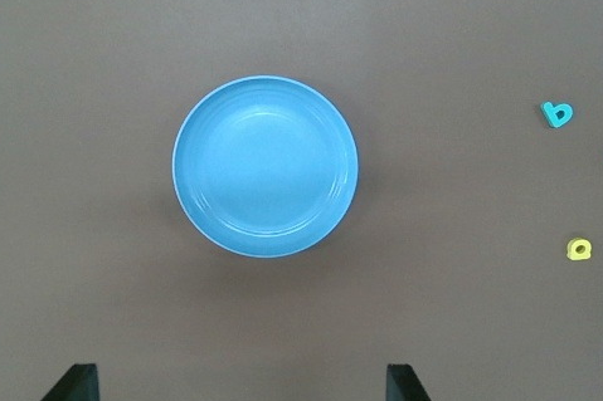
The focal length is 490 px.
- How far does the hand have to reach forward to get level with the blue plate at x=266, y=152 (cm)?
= 37.9
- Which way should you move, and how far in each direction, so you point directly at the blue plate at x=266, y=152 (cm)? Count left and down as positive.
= (+0.0, -7.0)
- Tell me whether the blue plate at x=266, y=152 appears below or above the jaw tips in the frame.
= above
